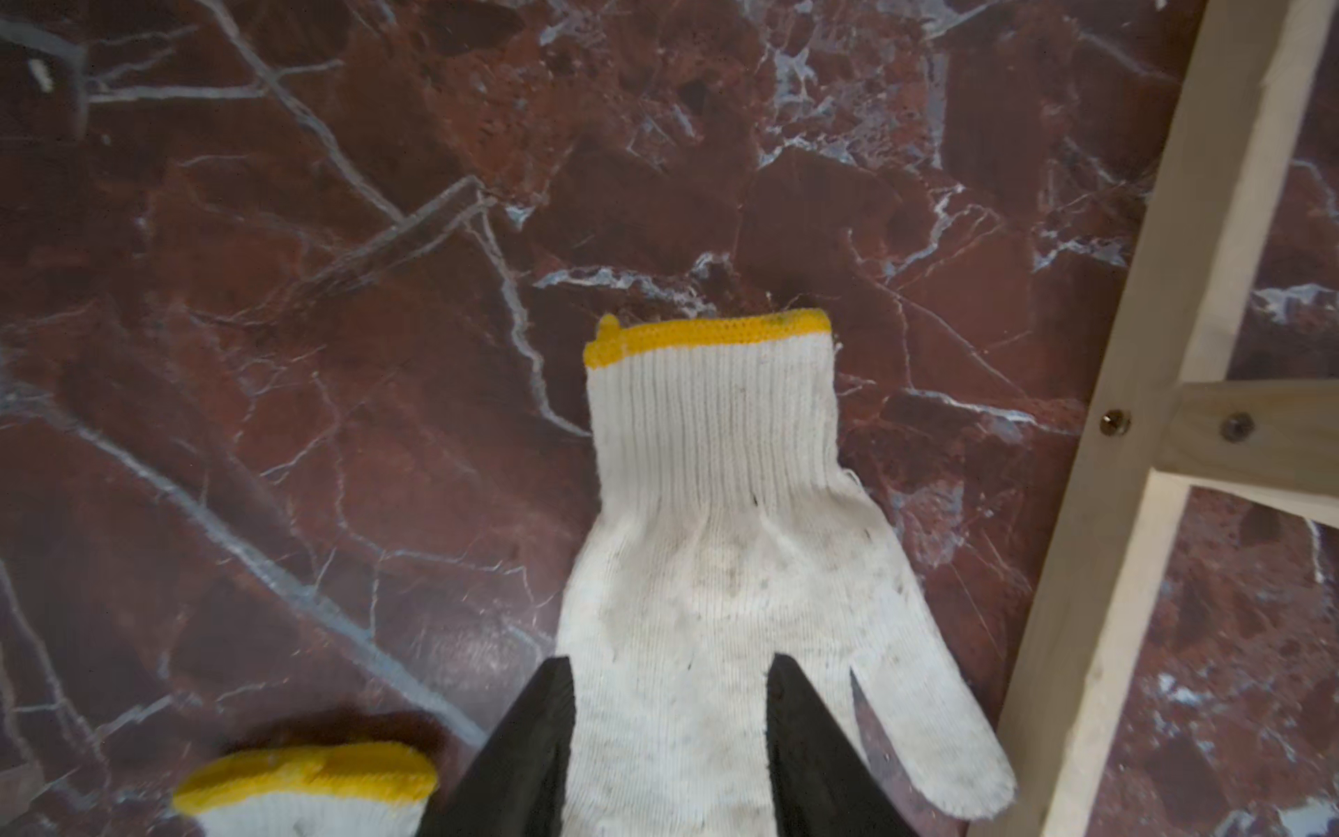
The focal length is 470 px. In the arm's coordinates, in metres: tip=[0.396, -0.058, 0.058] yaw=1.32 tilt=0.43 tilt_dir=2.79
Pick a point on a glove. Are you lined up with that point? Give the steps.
Glove: pixel (741, 559)
Where the gripper would land: (660, 592)
Error right in the picture ≈ 0.024 m
Error up in the picture ≈ 0.009 m
Picture right, in the arm's axes = (cos(yaw), sin(yaw)) = (cos(1.32), sin(1.32)) = (0.248, 0.969)
Picture up, in the arm's axes = (-sin(yaw), cos(yaw)) = (-0.969, 0.248)
Move = error right · picture right + error up · picture up = 0.024 · (0.248, 0.969) + 0.009 · (-0.969, 0.248) = (-0.003, 0.025) m
Target = tip + move = (0.396, -0.058) + (-0.003, 0.025) = (0.393, -0.033) m
Distance to move = √((-0.003)² + 0.025²) = 0.025 m
Lined up (within 0.02 m)? 0.025 ≥ 0.02, so no
